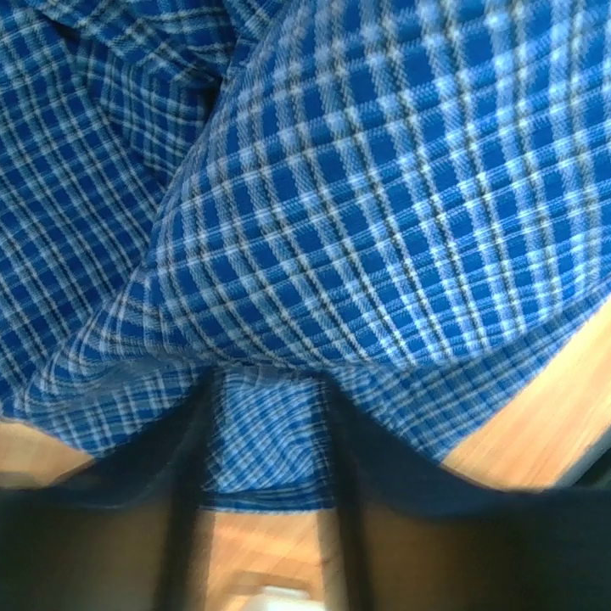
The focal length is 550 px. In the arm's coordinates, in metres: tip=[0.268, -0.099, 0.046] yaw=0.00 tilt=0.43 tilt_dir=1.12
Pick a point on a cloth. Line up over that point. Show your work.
Cloth: pixel (277, 189)
Spot straight below the gripper: (246, 312)
Error right in the picture ≈ -0.005 m (as if seen from straight overhead; perspective puts the point's pixel right of the landing spot)
Error up in the picture ≈ 0.062 m
Picture right, in the arm's axes = (cos(yaw), sin(yaw)) = (cos(0.00), sin(0.00)) = (1.000, 0.000)
Picture up, in the arm's axes = (-sin(yaw), cos(yaw)) = (0.000, 1.000)
Move = error right * picture right + error up * picture up = -0.005 * (1.000, 0.000) + 0.062 * (0.000, 1.000) = (-0.005, 0.062) m
Target = tip + move = (0.268, -0.099) + (-0.005, 0.062) = (0.263, -0.037) m
Distance to move = sqrt((-0.005)^2 + 0.062^2) = 0.062 m
Lined up already (within 0.02 m)? 0.062 >= 0.02, so no
